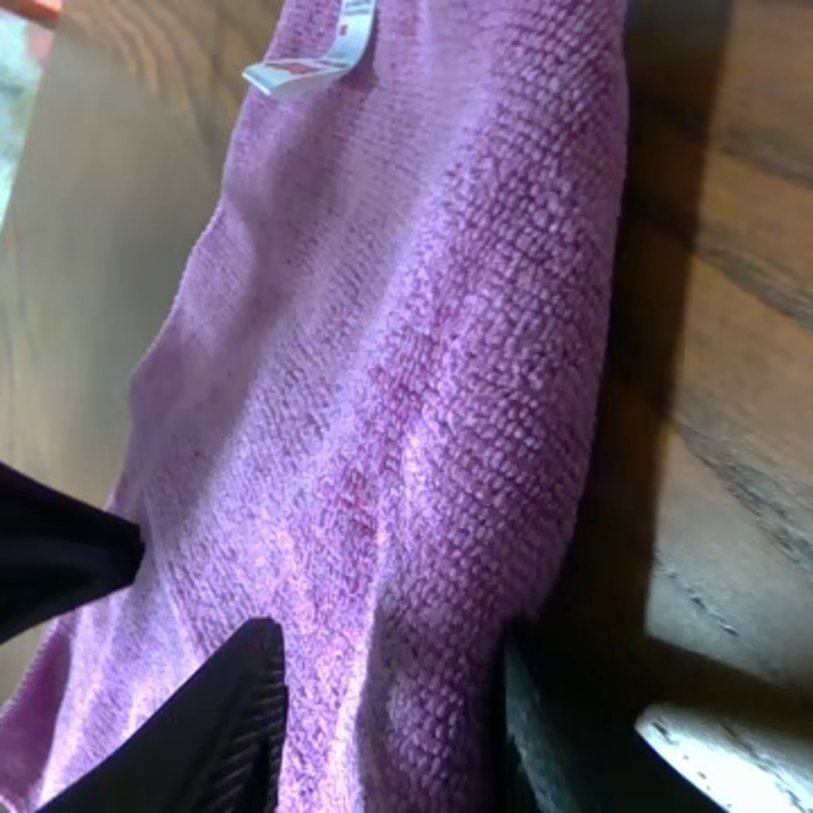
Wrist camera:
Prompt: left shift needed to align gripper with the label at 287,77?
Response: yes

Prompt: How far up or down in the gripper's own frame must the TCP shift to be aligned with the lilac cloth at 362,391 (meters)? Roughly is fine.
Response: up: 0.02 meters

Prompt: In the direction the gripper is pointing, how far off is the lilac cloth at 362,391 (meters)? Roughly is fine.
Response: 0.04 meters

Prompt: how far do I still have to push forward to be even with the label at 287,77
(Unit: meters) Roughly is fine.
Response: 0.12 meters

